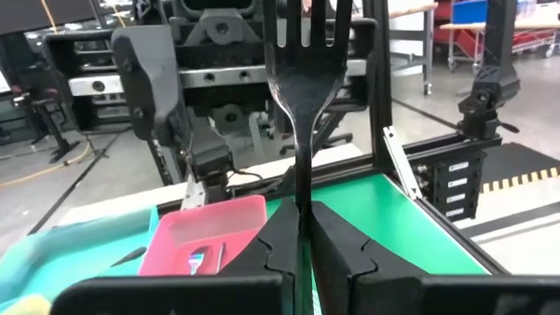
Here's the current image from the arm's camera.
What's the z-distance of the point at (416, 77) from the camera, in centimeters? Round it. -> ~417 centimeters.
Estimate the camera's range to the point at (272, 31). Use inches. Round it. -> ~4 inches.
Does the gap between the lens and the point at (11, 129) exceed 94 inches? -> Yes.
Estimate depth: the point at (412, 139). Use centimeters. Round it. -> ~266 centimeters.
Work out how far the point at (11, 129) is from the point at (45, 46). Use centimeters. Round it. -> ~545 centimeters.
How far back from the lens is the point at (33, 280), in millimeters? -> ~525 millimeters.
